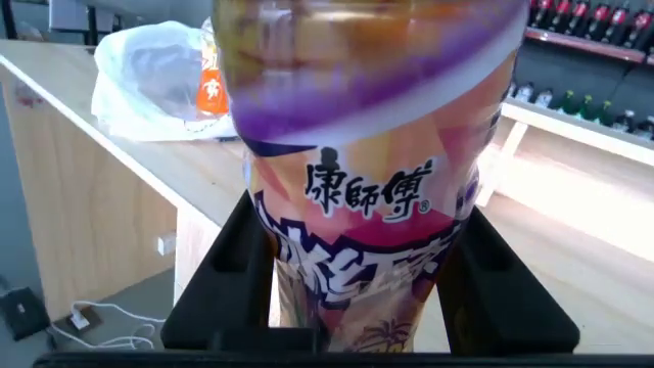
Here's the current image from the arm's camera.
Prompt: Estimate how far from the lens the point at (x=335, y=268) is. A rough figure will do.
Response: 8 cm

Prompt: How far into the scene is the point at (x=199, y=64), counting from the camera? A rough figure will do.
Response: 71 cm

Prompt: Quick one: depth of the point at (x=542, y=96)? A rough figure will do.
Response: 170 cm

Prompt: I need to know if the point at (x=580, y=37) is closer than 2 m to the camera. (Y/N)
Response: Y

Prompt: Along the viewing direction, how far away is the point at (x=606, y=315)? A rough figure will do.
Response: 37 cm

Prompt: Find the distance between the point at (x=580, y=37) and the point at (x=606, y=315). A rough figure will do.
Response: 152 cm

